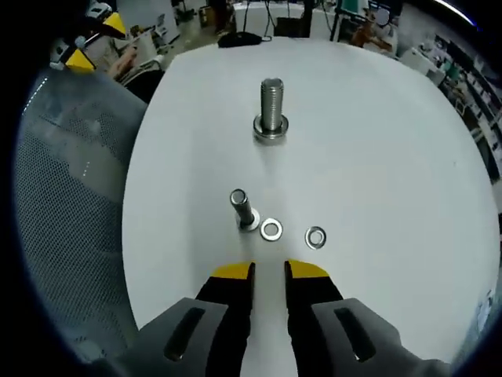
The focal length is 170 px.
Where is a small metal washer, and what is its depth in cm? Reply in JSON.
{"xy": [271, 221], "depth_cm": 14.2}
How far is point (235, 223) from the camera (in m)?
0.142
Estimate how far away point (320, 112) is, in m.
0.196
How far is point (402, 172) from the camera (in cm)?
16.2
